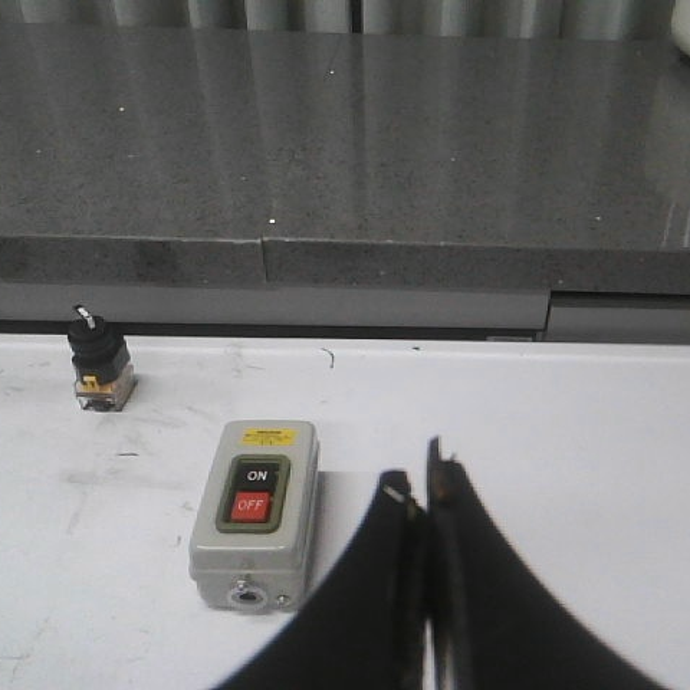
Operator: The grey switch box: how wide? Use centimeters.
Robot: Approximately 6.0 cm
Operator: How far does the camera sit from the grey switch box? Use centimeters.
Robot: Approximately 36.4 cm
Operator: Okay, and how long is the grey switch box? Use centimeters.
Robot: Approximately 10.6 cm
